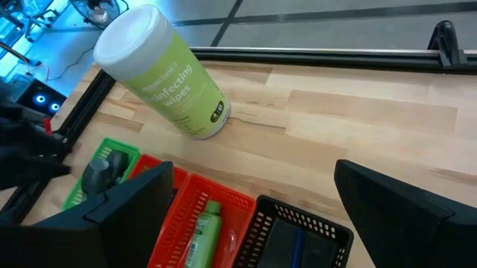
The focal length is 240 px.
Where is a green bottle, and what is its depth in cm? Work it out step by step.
Location: (207, 241)
Edges: (195, 233), (218, 238)
Size in the image = sqrt((218 - 195)^2 + (238 - 233)^2) = 24 px
Physical size ≈ 3.3 cm
Depth = focal length * physical size / size in the image = 240 * 3.3 / 24 = 33.0 cm
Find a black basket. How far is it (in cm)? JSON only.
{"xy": [273, 209], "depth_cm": 31.6}
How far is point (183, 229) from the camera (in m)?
0.358
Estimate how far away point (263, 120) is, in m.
0.419
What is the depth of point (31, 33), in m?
3.725
